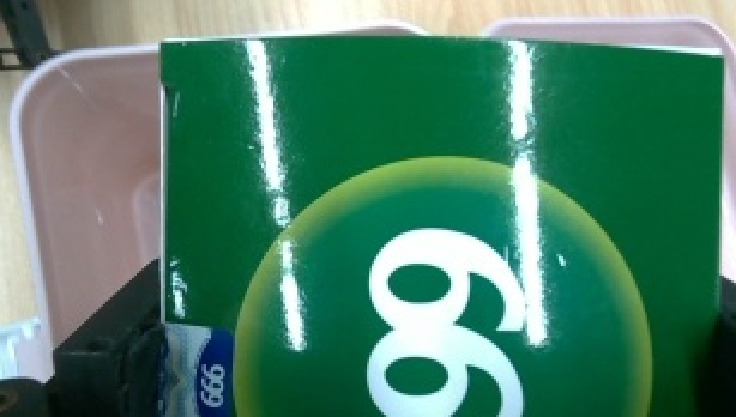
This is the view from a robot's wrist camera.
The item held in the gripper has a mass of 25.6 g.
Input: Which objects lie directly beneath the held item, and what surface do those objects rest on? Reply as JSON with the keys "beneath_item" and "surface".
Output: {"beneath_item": "pink bins", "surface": "light wood-grain surface"}
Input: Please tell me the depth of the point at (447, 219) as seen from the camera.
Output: About 0.071 meters.
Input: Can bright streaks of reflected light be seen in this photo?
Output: Yes, there are two.
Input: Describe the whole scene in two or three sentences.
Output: A glossy green box with a lighter-edged circle and large white digits is held between dark gripper jaws. Behind it are pale pink plastic bins on a light wood-grain surface. Two bright streaks of reflected light run down the front of the box.
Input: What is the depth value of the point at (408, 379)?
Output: About 0.070 meters.
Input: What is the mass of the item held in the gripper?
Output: The held item has a mass of 25.6 g.
